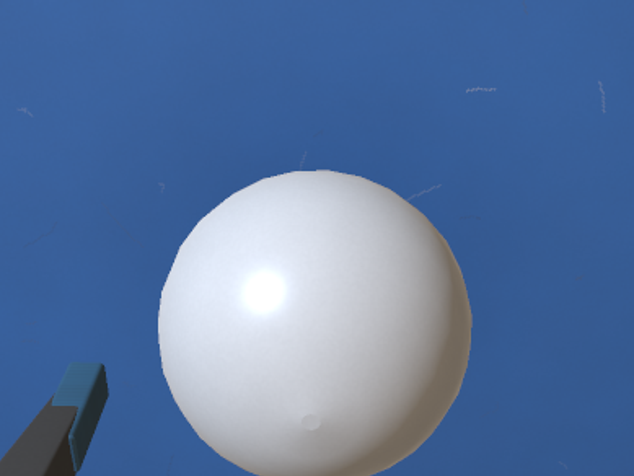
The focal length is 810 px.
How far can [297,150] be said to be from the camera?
0.19 metres

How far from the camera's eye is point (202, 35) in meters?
0.18

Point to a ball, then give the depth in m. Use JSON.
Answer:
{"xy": [315, 328], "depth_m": 0.141}

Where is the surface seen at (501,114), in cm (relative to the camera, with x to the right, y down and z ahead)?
(4.3, -2.9, 18.8)

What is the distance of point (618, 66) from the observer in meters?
0.18

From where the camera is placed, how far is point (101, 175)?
0.646 feet

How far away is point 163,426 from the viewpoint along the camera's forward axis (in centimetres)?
22.9

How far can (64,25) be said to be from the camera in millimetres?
182

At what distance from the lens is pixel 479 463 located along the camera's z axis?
232 millimetres

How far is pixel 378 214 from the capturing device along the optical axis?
6.09 inches
